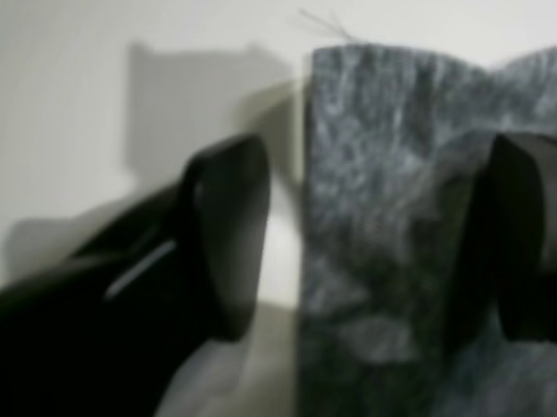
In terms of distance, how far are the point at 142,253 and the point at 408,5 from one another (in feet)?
0.290

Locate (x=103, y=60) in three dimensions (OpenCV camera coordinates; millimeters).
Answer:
(-42, -37, 134)

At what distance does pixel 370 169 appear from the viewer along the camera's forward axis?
0.115 m

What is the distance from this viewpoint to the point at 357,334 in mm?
115

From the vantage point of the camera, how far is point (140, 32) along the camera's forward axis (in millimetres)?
133

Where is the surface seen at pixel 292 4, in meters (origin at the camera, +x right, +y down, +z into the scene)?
(0.004, -0.052, 0.126)

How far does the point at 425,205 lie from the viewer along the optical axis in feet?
0.370

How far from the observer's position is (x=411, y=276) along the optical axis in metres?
0.113

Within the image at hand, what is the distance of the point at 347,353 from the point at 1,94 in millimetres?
107

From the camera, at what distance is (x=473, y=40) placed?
0.115 m

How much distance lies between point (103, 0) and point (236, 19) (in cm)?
3.5

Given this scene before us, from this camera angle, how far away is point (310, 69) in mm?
122

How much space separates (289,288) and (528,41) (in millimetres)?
86

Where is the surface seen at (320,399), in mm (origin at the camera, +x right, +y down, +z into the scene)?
(10, 45, 115)

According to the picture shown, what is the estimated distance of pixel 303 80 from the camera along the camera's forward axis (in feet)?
0.402

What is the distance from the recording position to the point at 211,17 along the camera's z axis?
0.425 ft

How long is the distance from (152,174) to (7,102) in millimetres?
41
